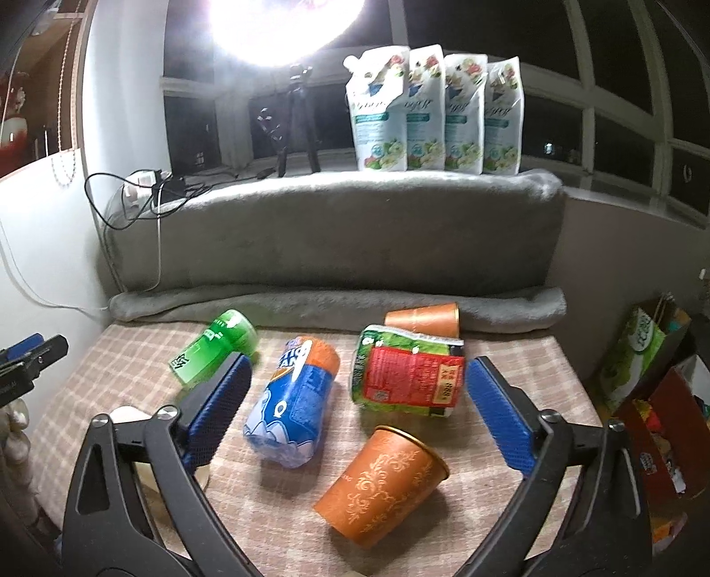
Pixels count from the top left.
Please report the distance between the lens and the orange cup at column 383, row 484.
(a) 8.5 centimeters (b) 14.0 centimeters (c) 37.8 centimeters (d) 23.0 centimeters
b
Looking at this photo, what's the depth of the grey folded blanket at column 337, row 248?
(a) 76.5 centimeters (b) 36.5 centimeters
b
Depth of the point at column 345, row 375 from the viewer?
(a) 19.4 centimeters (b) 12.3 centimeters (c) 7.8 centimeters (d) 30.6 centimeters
d
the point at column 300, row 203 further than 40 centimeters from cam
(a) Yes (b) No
b
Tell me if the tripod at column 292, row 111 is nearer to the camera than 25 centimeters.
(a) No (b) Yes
a
